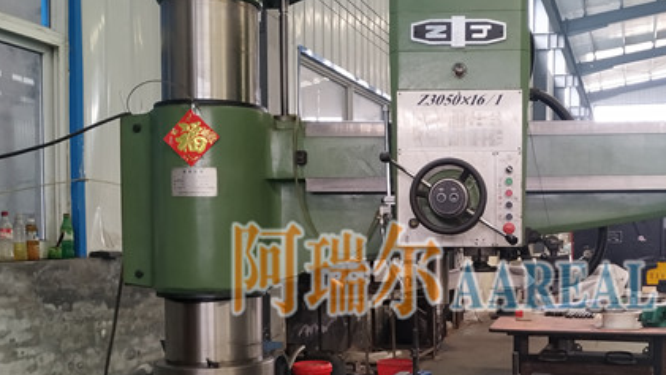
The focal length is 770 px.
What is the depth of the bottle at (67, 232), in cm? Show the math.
Opposite edges: (65, 212), (68, 258)
Actual size: about 23.1 cm
Size in the image = sqrt((68 - 65)^2 + (258 - 212)^2) = 46 px
Distance = focal length * actual size / size in the image = 770 * 23.1 / 46 = 386.7 cm
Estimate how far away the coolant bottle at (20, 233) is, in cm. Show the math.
Opposite edges: (20, 212), (20, 260)
Actual size: about 22.3 cm
Size in the image = 260 - 212 = 48 px
Distance = focal length * actual size / size in the image = 770 * 22.3 / 48 = 357.7 cm
